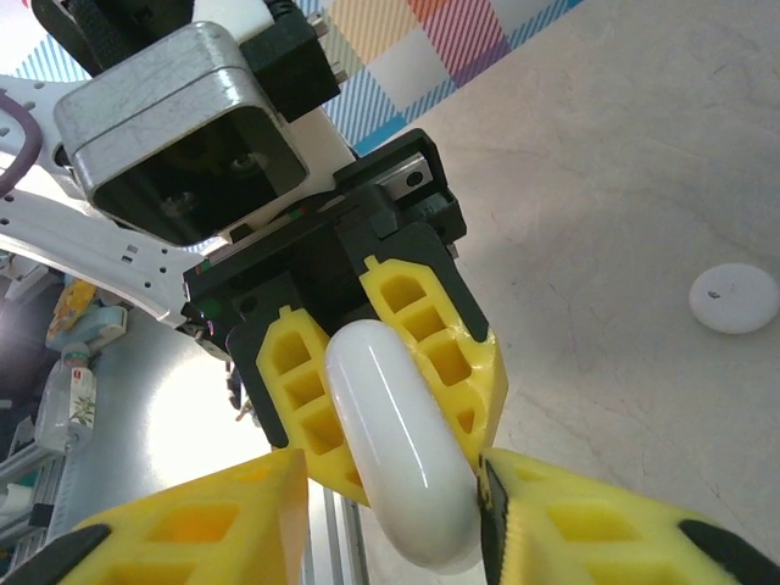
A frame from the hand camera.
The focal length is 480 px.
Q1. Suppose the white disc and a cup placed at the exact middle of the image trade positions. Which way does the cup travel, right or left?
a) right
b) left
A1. a)

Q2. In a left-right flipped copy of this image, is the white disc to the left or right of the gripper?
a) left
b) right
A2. a)

